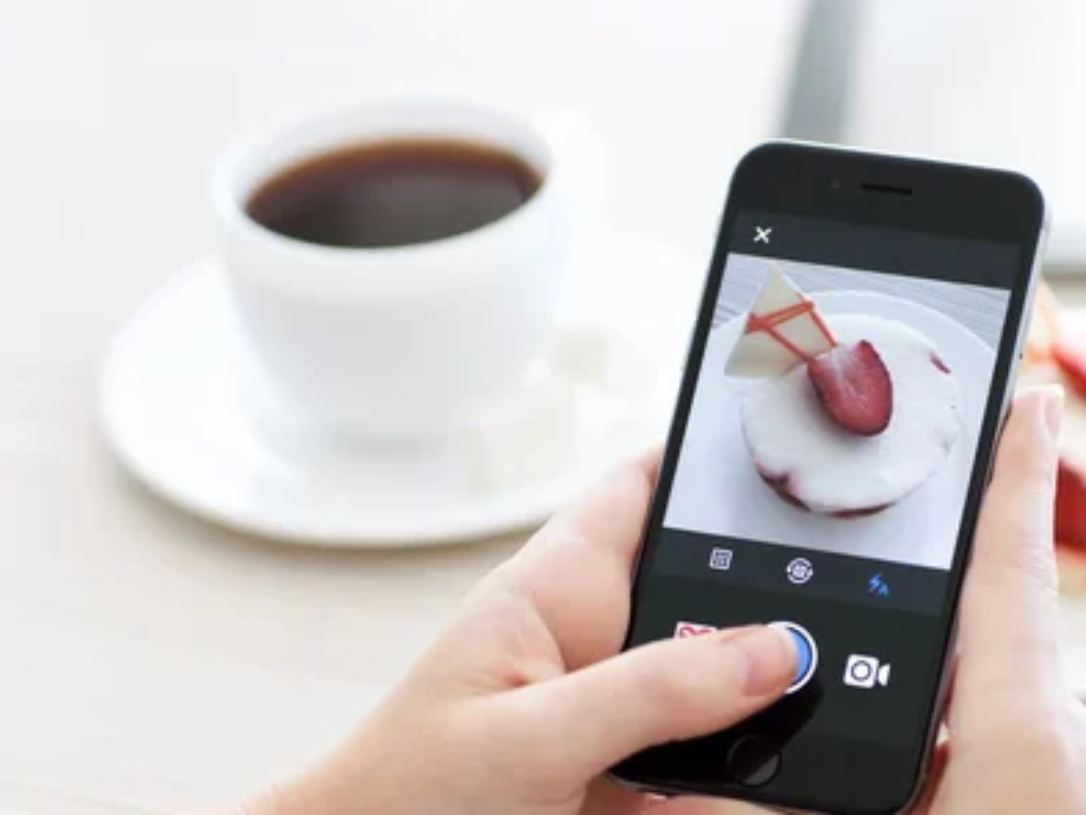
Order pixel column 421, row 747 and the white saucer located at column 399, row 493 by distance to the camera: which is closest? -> pixel column 421, row 747
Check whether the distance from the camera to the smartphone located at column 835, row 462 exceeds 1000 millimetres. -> No
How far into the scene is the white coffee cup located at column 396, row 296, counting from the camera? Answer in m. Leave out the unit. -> 0.735
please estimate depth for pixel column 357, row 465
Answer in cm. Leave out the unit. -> 77.4
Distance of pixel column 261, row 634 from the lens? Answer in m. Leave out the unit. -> 0.728
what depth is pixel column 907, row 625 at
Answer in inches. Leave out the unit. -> 24.6
